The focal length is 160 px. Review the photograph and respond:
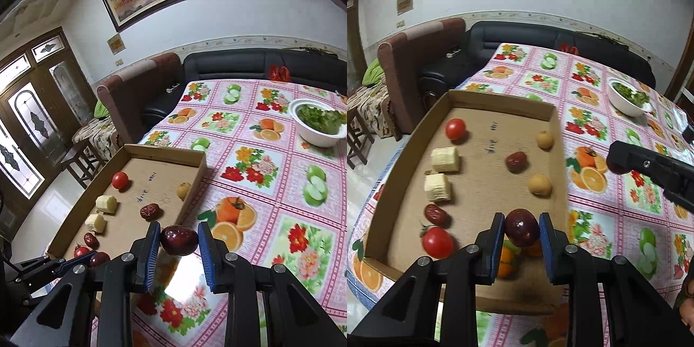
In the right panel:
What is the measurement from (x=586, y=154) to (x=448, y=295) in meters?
0.27

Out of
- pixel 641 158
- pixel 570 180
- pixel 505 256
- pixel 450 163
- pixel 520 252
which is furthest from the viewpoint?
pixel 570 180

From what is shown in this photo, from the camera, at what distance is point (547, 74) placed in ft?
1.35

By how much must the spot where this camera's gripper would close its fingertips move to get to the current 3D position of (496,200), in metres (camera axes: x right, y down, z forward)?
(-0.029, -0.003, 0.065)

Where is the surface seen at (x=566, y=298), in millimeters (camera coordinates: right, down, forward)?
(51, 140, 141)

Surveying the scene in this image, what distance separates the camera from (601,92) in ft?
1.33

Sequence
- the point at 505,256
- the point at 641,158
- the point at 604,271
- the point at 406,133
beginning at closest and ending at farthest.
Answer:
the point at 604,271 < the point at 641,158 < the point at 505,256 < the point at 406,133

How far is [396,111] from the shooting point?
1.03 m

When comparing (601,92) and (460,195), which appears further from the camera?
(601,92)

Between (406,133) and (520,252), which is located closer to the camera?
(520,252)

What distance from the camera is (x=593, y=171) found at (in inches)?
9.69

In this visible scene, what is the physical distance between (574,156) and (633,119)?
10.83 inches

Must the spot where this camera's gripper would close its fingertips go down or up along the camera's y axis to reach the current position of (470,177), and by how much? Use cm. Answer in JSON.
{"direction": "up", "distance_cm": 3.0}

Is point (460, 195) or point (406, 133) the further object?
point (406, 133)

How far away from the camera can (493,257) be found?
0.07 meters

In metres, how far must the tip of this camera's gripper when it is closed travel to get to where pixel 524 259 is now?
0.07

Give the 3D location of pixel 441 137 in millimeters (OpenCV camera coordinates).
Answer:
(-128, -57, 241)

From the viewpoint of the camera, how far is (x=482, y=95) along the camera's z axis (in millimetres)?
269

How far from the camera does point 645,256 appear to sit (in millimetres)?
169

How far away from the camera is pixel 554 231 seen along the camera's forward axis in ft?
0.31

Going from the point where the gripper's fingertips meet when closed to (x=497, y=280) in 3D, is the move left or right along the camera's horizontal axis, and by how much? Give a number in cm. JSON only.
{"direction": "left", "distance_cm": 2.4}

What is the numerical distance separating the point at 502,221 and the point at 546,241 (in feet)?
0.11

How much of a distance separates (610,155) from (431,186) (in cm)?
18.2

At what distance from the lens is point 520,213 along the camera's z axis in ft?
0.39

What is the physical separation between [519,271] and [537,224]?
77mm

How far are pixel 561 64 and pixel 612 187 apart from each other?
415 mm

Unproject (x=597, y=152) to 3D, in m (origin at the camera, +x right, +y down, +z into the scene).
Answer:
(0.140, -0.039, 0.274)
